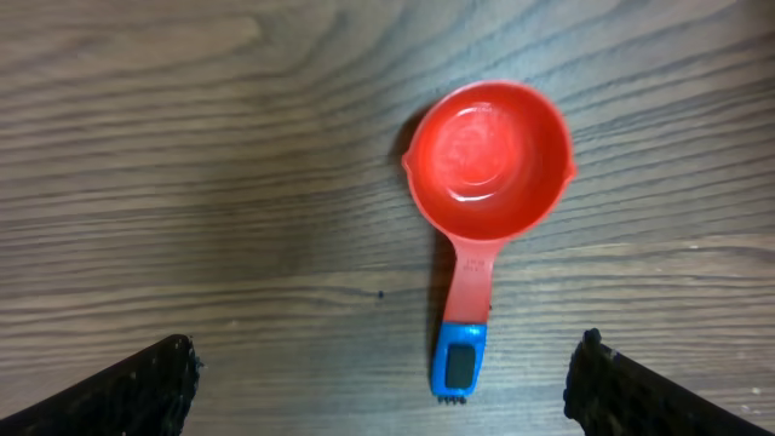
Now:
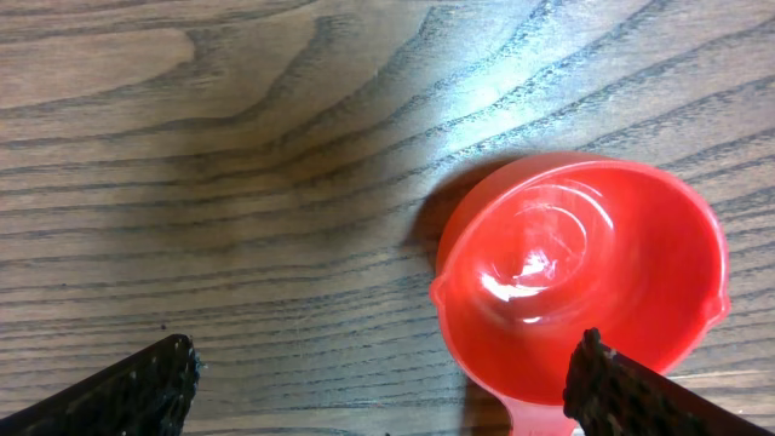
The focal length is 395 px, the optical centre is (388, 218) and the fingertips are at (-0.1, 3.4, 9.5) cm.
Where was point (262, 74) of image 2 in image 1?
[303, 45]
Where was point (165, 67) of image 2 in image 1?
[243, 42]
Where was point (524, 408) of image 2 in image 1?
[465, 243]
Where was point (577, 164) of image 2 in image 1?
[477, 84]
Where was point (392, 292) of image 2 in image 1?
[383, 187]
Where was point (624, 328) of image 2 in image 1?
[521, 195]
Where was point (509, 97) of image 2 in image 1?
[455, 58]
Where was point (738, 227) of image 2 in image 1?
[606, 142]
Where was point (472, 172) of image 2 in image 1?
[431, 104]
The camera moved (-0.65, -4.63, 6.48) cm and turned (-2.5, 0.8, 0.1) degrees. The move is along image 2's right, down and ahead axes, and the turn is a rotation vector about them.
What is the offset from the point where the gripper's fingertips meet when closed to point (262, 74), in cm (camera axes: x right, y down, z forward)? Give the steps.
Same point in image 1: (303, 45)
Lens distortion: small
Without the rotation = (303, 45) rotated by (2.5, -0.8, -0.1) degrees = (295, 24)
Shift in y = 24 - 74 = -50 px
Pixels from centre = 24 - 218 = -194 px
Depth = (focal length · move down - pixels from centre · move ahead) / shift = (395 · (-4.63) - (-194) · 6.48) / (-50) = (-1828.85 - (-1257.12)) / (-50) = -571.73 / (-50) = 11.4 cm
Right of the camera = (x - centre x) · depth / focal length = (262 - 388) · 11.4 / 395 = -3.6 cm
Down from the camera = (y - centre y) · depth / focal length = (74 - 218) · 11.4 / 395 = -4.2 cm
From the fingertips = (right, down, depth) - fingertips = (-3.6, -4.2, 11.4) - (-0.1, 3.4, 9.5) = (-3.5, -7.6, 1.9) cm
If I closed now, would that point be between the fingertips? no
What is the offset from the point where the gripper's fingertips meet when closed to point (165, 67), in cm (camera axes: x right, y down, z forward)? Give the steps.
Same point in image 1: (243, 42)
Lens distortion: small
Without the rotation = (243, 42) rotated by (2.5, -0.8, -0.1) degrees = (233, 20)
Shift in x = 233 - 165 = 68 px
Pixels from centre = 233 - 388 = -155 px
Depth = (focal length · move right - pixels from centre · move ahead) / shift = (395 · (-0.65) - (-155) · 6.48) / 68 = (-256.75 - (-1004.4)) / 68 = 747.65 / 68 = 11.0 cm
Right of the camera = (x - centre x) · depth / focal length = (165 - 388) · 11.0 / 395 = -6.2 cm
Down from the camera = (y - centre y) · depth / focal length = (67 - 218) · 11.0 / 395 = -4.2 cm
From the fingertips = (right, down, depth) - fingertips = (-6.2, -4.2, 11.0) - (-0.1, 3.4, 9.5) = (-6.1, -7.6, 1.5) cm
If I closed now, would that point be between the fingertips? no
